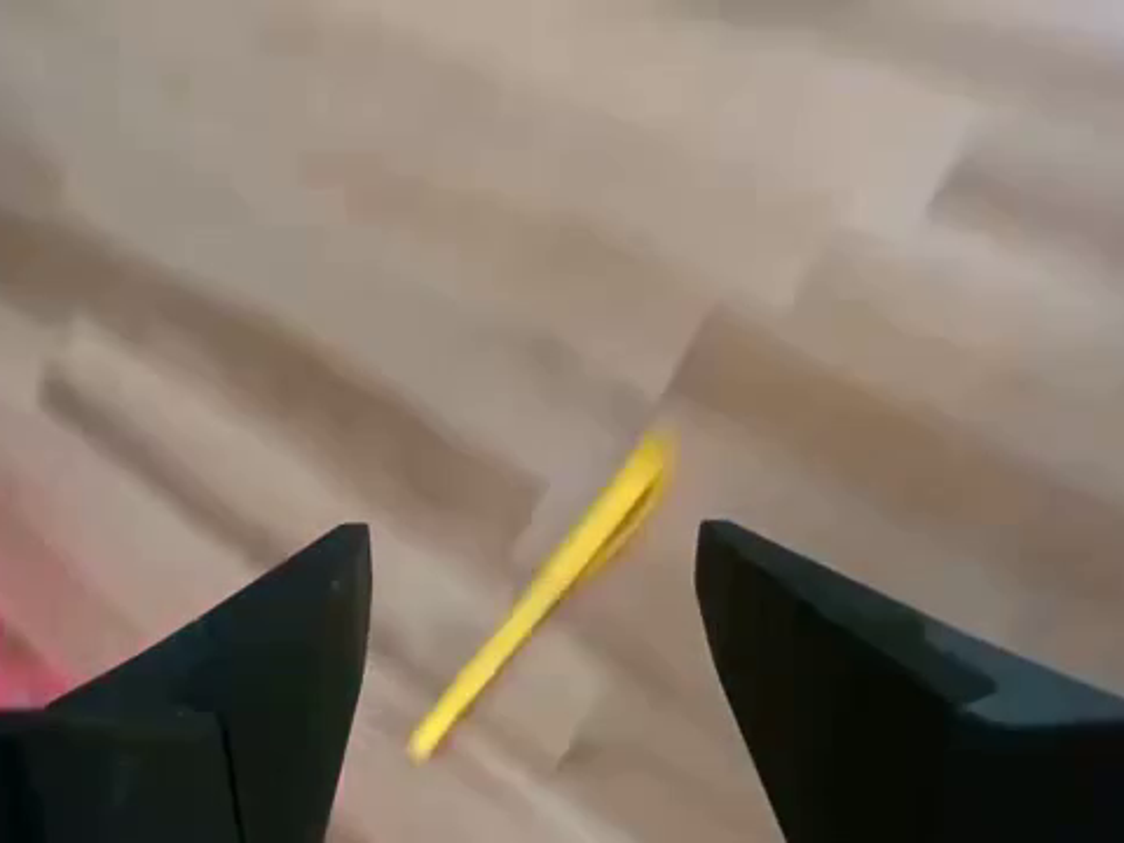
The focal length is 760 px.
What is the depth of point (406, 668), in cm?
27.5
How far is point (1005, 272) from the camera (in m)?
0.232
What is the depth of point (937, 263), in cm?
23.8
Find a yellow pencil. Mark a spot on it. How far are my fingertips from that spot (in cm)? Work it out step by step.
Where the fingertips would meet: at (543, 551), depth ≈ 10.9 cm
Yellow pencil: at (563, 584), depth ≈ 25.9 cm
Ahead = object depth − fingertip depth = 25.9 − 10.9 = 15.0 cm
Right of the fingertips ≈ 2.1 cm
Down from the fingertips ≈ 3.7 cm
Total distance = √(ahead² + right² + down²) = √(15.0² + 2.1² + 3.7²) = 15.6 cm
